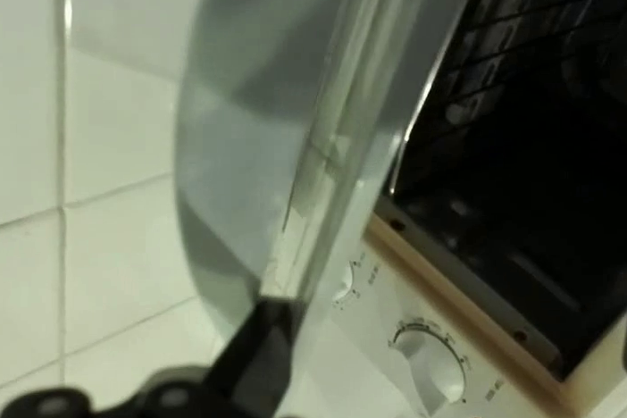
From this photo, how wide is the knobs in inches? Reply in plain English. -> My estimate is 0.9 inches.
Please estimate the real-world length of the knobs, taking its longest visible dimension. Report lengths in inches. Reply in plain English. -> close to 1.6 inches
